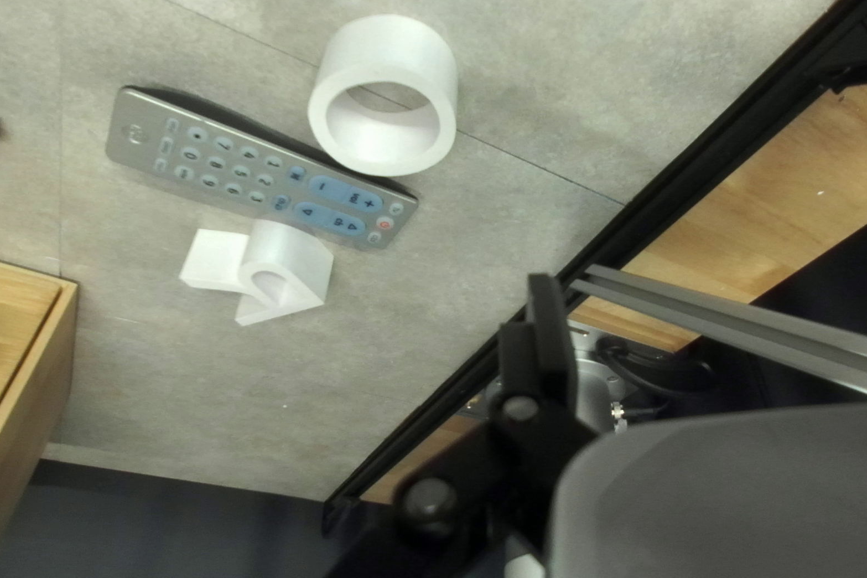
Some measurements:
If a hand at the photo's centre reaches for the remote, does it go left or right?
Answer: Left.
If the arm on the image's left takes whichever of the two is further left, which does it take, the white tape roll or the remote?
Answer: The remote.
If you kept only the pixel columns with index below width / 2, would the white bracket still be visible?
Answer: Yes.
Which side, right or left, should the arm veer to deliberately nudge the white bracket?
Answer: Left.
